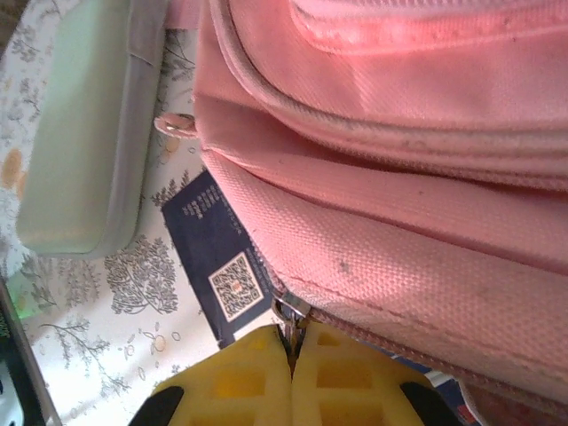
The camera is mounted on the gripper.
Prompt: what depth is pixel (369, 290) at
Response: around 5.9 cm

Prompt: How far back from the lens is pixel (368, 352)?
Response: around 7.4 cm

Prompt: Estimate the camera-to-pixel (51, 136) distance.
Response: around 20.6 cm

